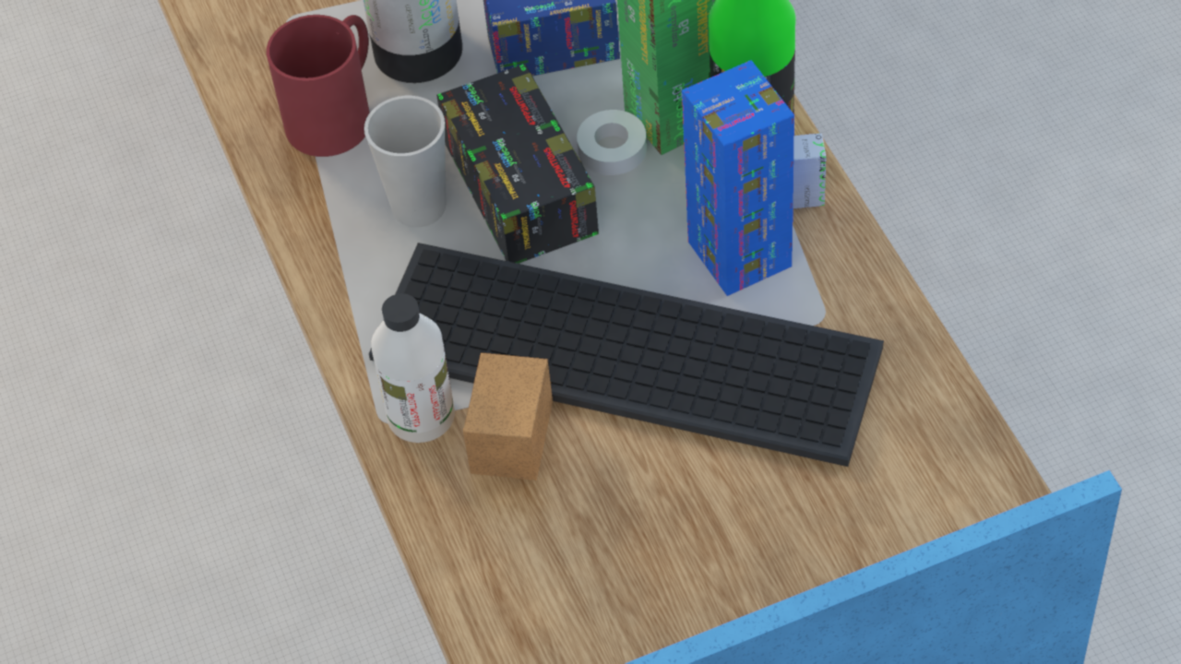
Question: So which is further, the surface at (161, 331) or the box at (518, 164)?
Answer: surface at (161, 331)

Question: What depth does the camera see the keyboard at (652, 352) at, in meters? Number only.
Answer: 2.11

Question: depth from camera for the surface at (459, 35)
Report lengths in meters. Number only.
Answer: 2.34

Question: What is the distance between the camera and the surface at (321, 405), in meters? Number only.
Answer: 3.12

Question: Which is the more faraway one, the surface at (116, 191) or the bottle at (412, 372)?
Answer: surface at (116, 191)

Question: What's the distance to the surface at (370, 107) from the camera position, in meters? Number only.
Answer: 2.33

